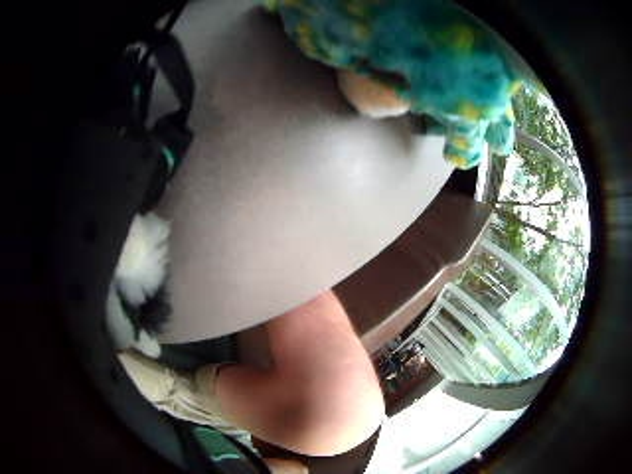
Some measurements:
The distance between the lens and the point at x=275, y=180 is 6.1 cm.
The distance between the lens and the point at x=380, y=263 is 59.3 cm.
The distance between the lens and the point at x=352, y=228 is 9.0 cm.
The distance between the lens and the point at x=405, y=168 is 8.7 cm.
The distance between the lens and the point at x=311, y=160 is 6.2 cm.
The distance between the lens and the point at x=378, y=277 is 54.5 cm.
